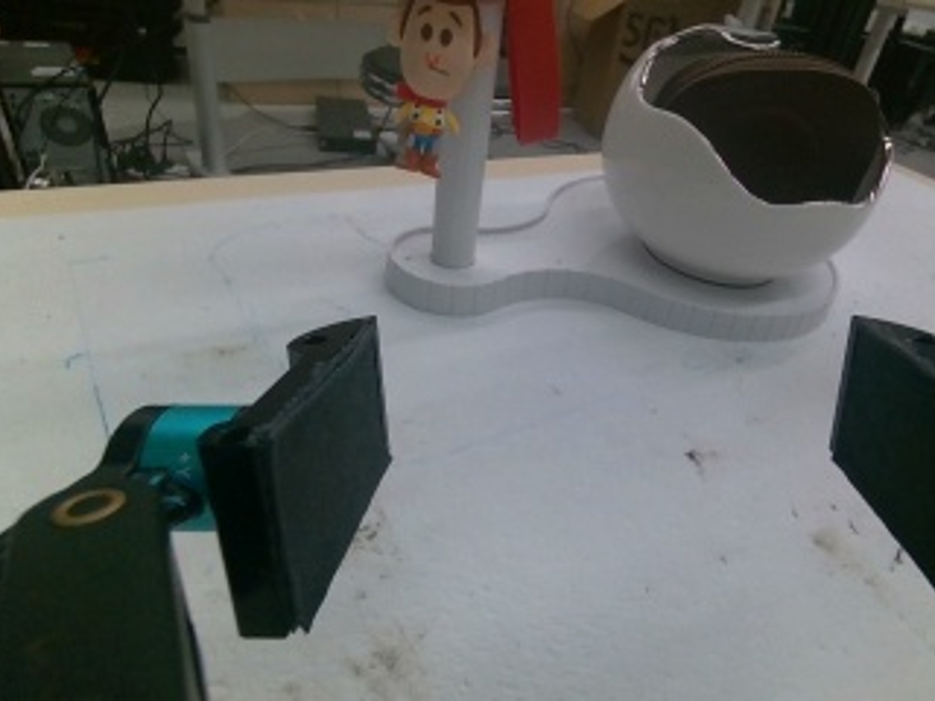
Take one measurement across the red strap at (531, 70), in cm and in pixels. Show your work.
Physical size ≈ 2.0 cm
Edge pixels: (509, 72), (559, 69)
Size in the image = √((559 − 509)² + (72 − 69)²) = 50 px
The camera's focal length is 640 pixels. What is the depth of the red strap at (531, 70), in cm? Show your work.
Depth = focal length × physical size / size in the image = 640 × 2.0 / 50 = 25.6 cm
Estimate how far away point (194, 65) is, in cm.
148.0
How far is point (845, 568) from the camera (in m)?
0.203
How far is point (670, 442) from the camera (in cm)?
23.7
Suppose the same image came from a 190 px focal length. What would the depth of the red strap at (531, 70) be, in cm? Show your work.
Depth = focal length × physical size / size in the image = 190 × 2.0 / 50 = 7.6 cm
